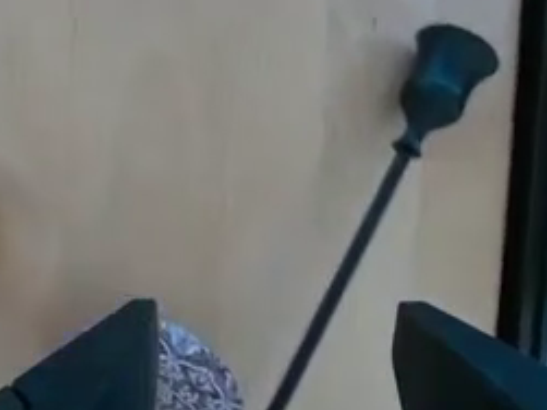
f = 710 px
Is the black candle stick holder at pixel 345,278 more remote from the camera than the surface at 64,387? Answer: yep
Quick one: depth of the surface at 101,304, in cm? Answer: 23.1 cm
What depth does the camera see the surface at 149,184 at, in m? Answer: 0.235 m
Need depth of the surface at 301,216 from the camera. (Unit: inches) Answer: 10.4 in
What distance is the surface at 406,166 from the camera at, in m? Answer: 0.257 m
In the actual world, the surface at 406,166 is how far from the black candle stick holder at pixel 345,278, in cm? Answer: 4.5 cm
